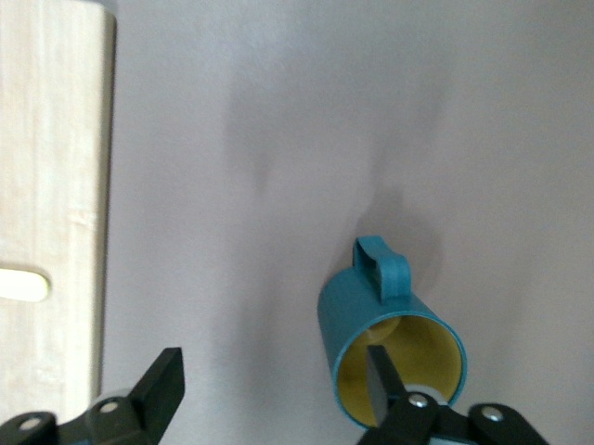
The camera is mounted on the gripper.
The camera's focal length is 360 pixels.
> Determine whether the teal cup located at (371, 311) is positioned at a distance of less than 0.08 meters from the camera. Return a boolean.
false
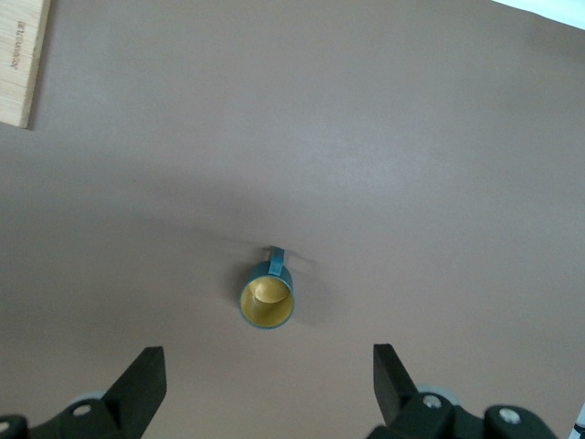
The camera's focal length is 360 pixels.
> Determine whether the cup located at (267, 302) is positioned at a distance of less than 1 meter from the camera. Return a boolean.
true
